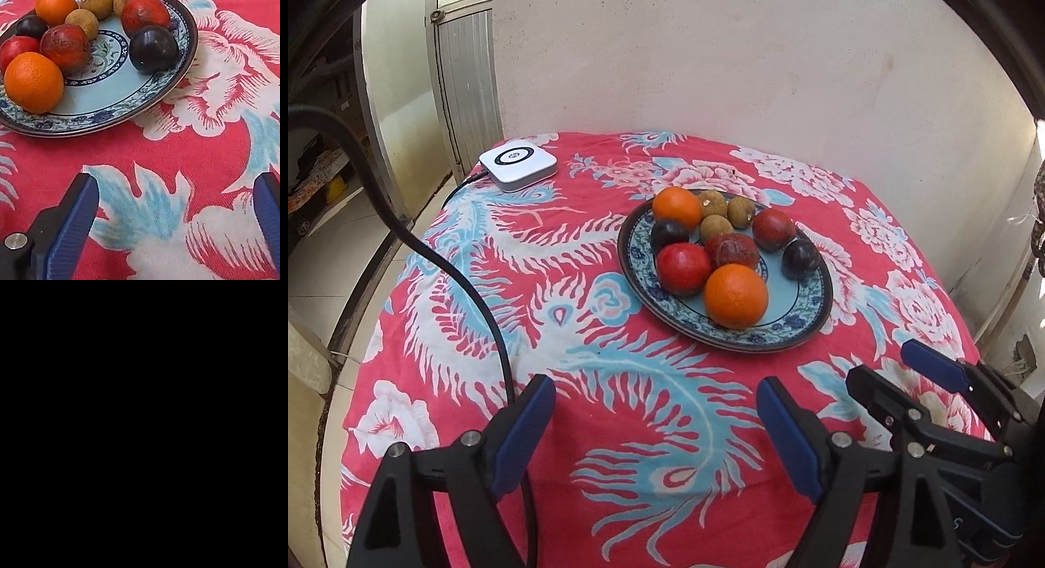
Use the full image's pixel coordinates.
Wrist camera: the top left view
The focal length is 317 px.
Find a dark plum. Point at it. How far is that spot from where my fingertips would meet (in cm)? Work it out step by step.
Where the fingertips would meet: pixel (180, 185), depth ≈ 12.9 cm
Dark plum: pixel (154, 50), depth ≈ 17.4 cm
Forward = object depth - fingertip depth = 17.4 - 12.9 = 4.5 cm
Right of the fingertips ≈ -1.4 cm
Down from the fingertips ≈ -6.4 cm
Straight-line distance = sqrt(forward^2 + right^2 + down^2) = sqrt(4.5^2 + (-1.4)^2 + (-6.4)^2) = 7.9 cm
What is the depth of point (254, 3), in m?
0.241
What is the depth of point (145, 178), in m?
0.146
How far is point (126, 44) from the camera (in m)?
0.210
